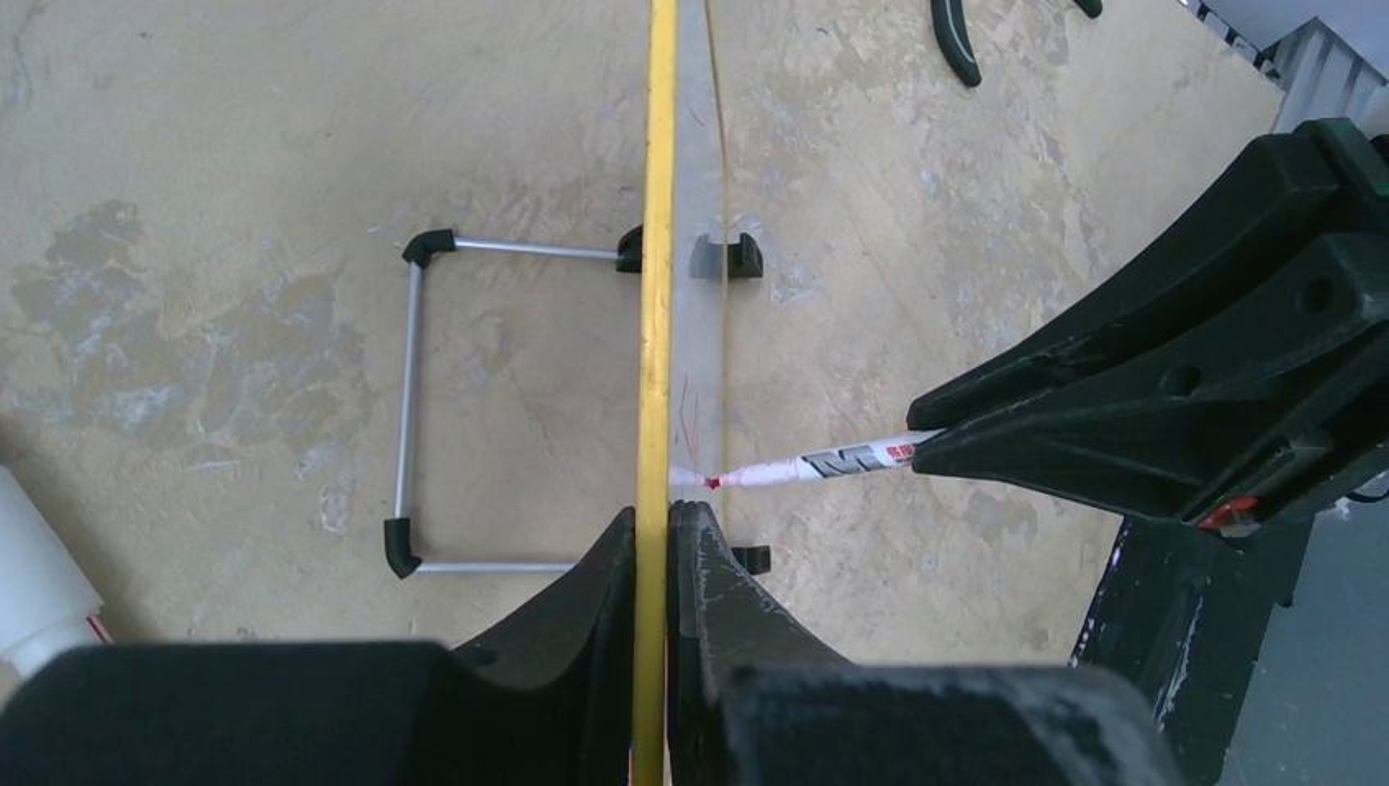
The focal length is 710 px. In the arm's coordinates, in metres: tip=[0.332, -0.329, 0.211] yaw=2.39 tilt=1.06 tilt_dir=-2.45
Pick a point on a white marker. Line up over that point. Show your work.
White marker: at (885, 454)
Where the gripper would land: (596, 529)
Error right in the picture: about 0.086 m
Error up in the picture: about 0.023 m
Picture right, in the arm's axes = (cos(yaw), sin(yaw)) = (cos(2.39), sin(2.39)) = (-0.731, 0.683)
Picture up, in the arm's axes = (-sin(yaw), cos(yaw)) = (-0.683, -0.731)
Move = error right * picture right + error up * picture up = 0.086 * (-0.731, 0.683) + 0.023 * (-0.683, -0.731) = (-0.079, 0.042) m
Goal = tip + move = (0.332, -0.329) + (-0.079, 0.042) = (0.253, -0.287) m
Distance to move = sqrt((-0.079)^2 + 0.042^2) = 0.089 m
Lined up to begin with (within 0.02 m)? 0.089 >= 0.02, so no
